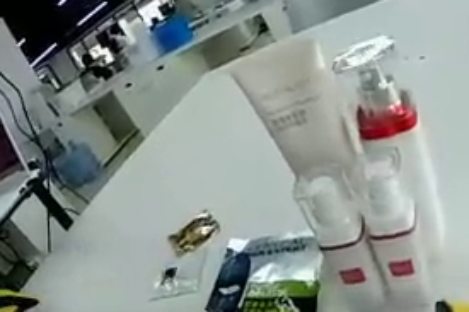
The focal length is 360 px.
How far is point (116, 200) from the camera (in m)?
0.69
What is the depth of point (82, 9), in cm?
496.2
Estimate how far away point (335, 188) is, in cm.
18.6
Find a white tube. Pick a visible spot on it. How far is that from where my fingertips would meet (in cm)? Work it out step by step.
Where the fingertips would meet: at (258, 297), depth ≈ 12.8 cm
White tube: at (290, 87), depth ≈ 21.2 cm
Forward = object depth - fingertip depth = 21.2 - 12.8 = 8.4 cm
Right of the fingertips ≈ 2.6 cm
Down from the fingertips ≈ -9.4 cm
Total distance = √(forward² + right² + down²) = √(8.4² + 2.6² + (-9.4)²) = 12.9 cm
